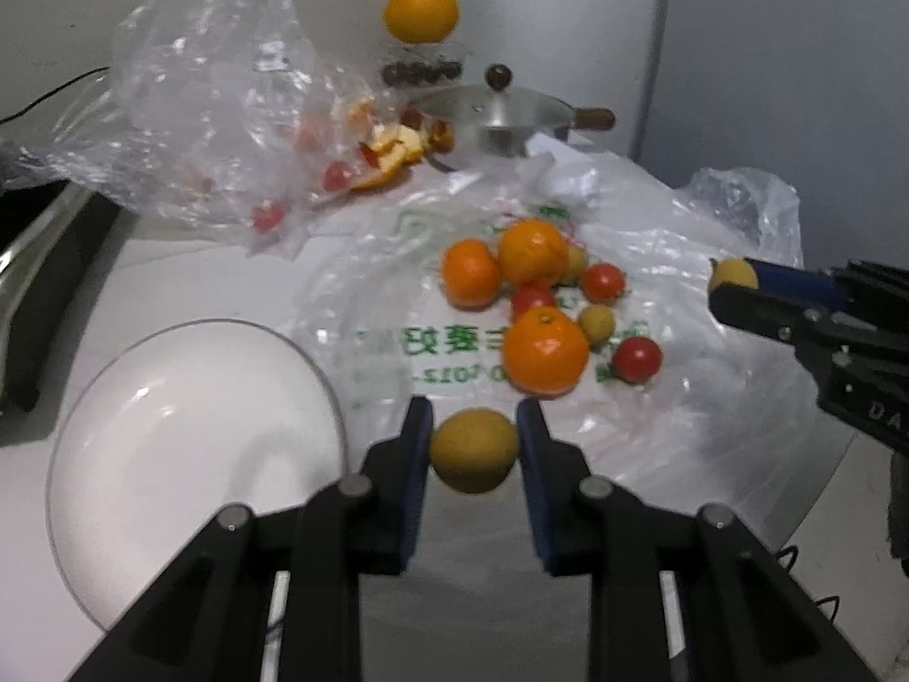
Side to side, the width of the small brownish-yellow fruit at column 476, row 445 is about 24 millimetres.
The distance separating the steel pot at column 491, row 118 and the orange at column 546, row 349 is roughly 265 millimetres.
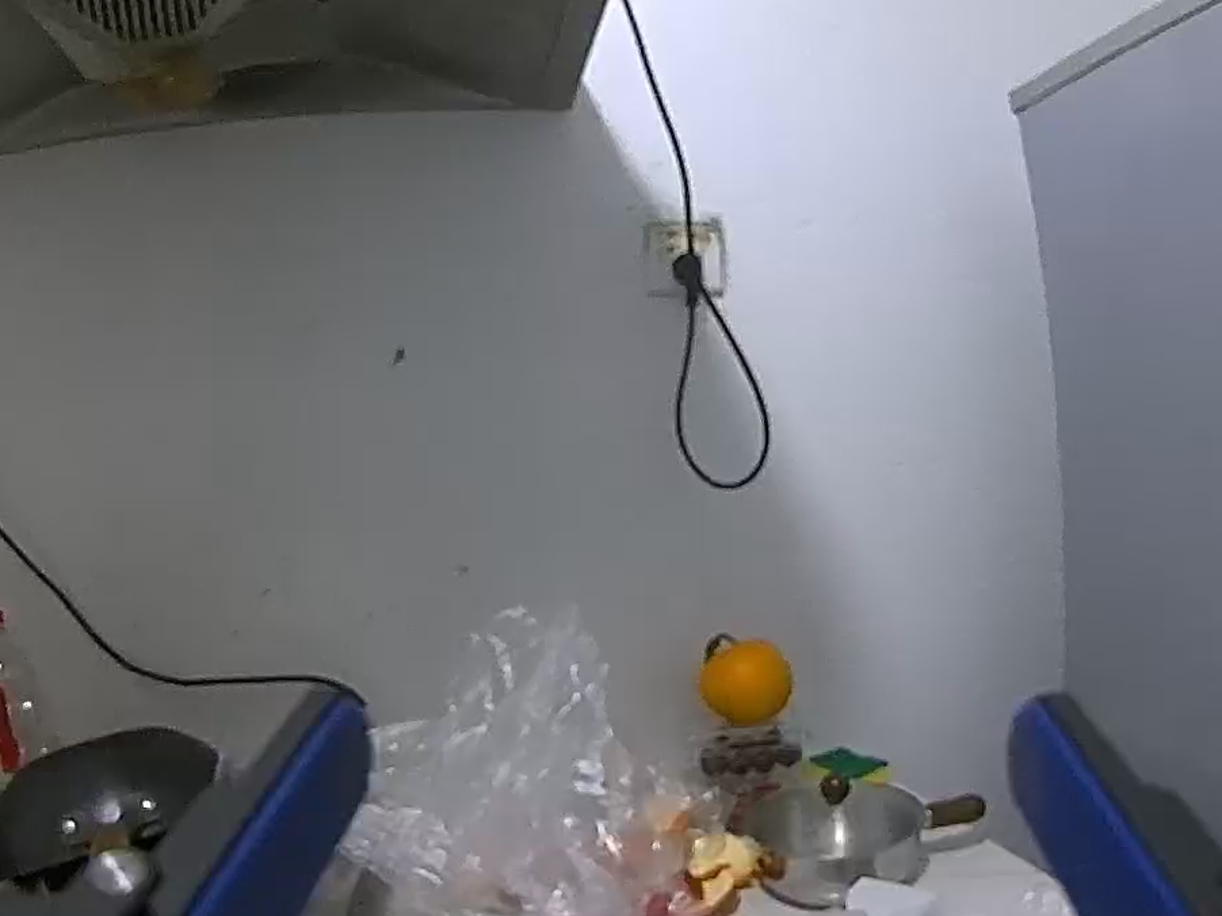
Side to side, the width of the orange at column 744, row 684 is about 96 millimetres.
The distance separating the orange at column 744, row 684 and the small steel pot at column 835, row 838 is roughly 197 millimetres.
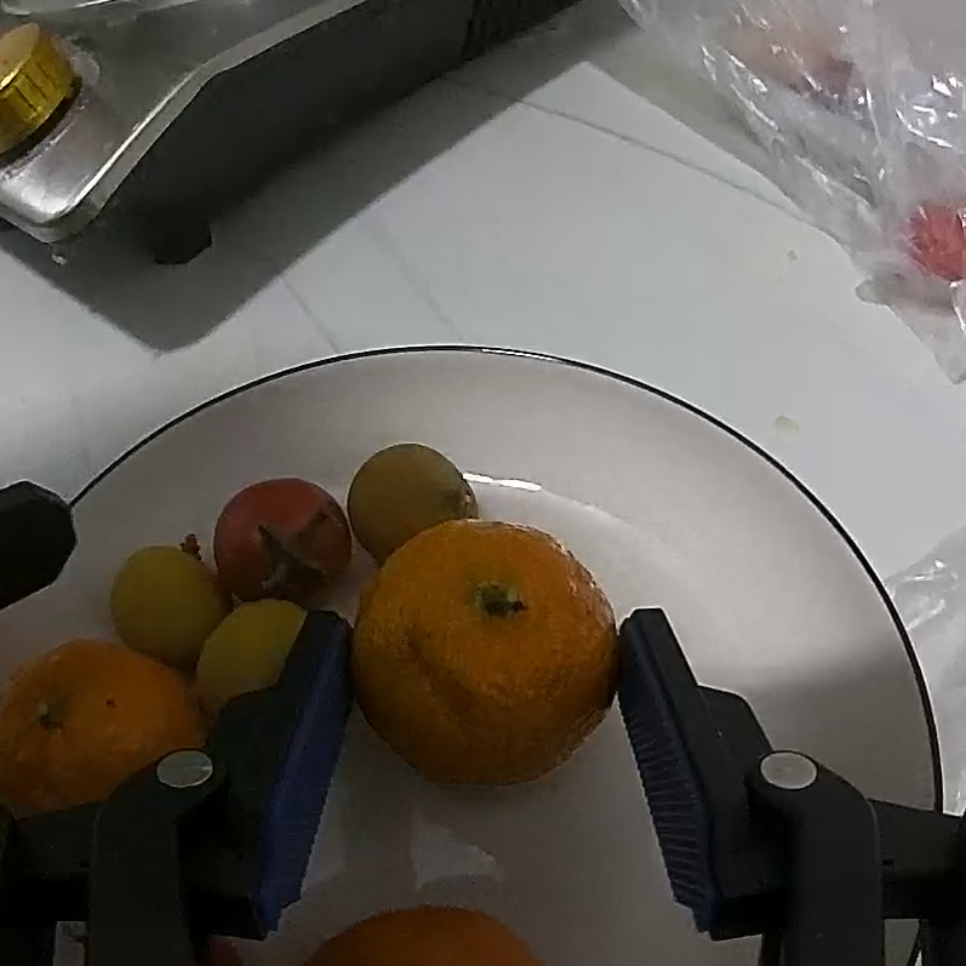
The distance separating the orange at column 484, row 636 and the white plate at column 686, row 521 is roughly 58 millimetres.
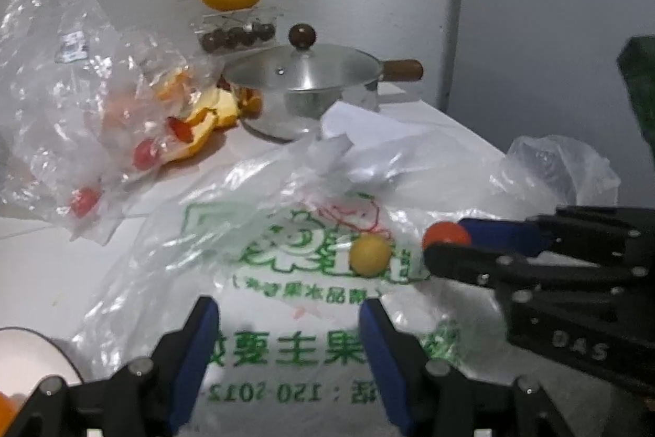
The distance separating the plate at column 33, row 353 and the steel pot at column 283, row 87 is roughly 288 millimetres.
